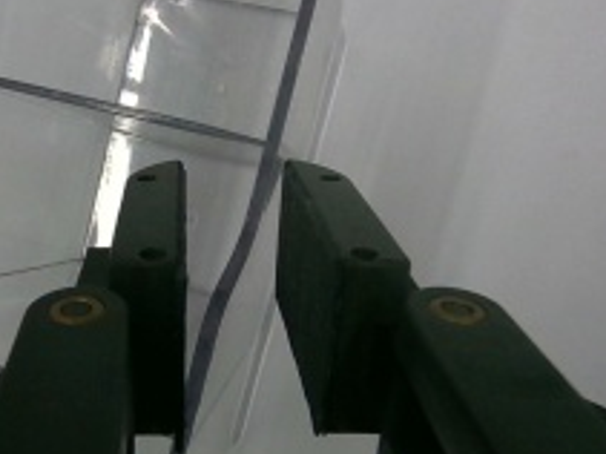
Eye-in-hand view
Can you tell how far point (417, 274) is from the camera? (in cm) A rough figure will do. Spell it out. Eighteen centimetres.
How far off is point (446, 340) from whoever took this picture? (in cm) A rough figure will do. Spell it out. Seven centimetres.
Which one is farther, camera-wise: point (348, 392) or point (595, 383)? Point (595, 383).
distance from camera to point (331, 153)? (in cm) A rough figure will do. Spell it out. Eighteen centimetres.
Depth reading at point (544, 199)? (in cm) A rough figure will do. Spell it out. Eighteen centimetres.
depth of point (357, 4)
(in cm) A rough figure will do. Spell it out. Eighteen centimetres.
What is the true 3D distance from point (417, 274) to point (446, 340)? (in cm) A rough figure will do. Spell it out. Eleven centimetres.
